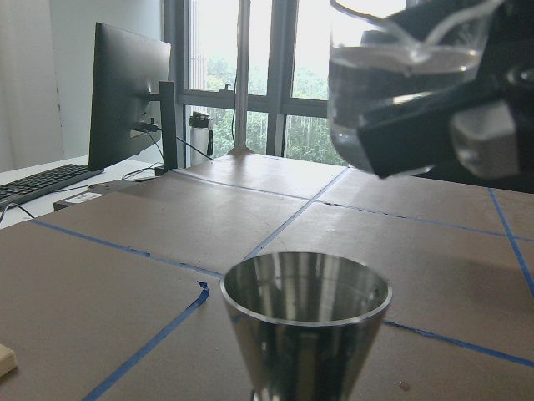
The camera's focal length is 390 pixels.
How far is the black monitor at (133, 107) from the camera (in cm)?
100.2
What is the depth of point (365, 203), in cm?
89.8
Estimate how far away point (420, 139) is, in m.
0.182
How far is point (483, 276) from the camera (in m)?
0.585
